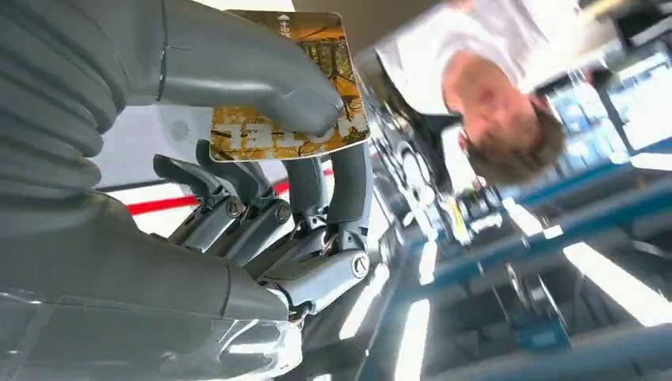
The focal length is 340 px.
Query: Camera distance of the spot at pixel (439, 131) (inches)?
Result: 81.9
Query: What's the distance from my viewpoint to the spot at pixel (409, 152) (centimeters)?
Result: 211.1
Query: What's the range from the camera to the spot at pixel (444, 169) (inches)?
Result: 81.9
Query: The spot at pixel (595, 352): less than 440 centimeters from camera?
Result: Yes
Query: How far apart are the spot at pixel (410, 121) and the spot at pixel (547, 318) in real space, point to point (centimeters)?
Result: 138.5
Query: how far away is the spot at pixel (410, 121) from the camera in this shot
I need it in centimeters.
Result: 211.5
